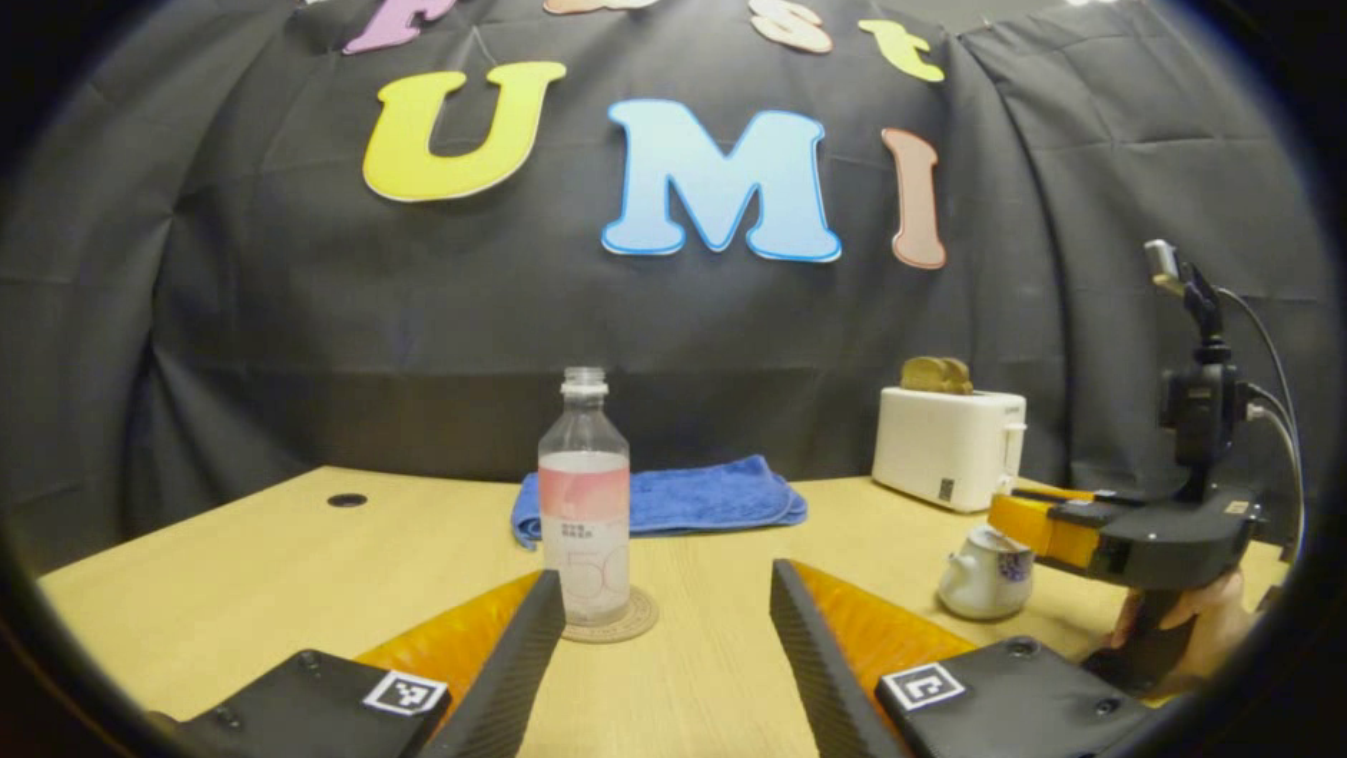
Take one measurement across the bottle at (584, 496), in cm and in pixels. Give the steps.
Actual span ≈ 5.9 cm
Endpoints: (540, 496), (627, 496)
Span in the image = 627 − 540 = 87 px
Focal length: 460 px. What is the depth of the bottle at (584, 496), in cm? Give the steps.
Distance from the camera = focal length × actual span / span in the image = 460 × 5.9 / 87 = 31.2 cm
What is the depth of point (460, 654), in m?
0.084
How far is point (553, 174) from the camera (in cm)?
61.6
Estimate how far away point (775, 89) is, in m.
0.666
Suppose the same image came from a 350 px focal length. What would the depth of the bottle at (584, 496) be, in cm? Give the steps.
Distance from the camera = focal length × actual span / span in the image = 350 × 5.9 / 87 = 23.7 cm
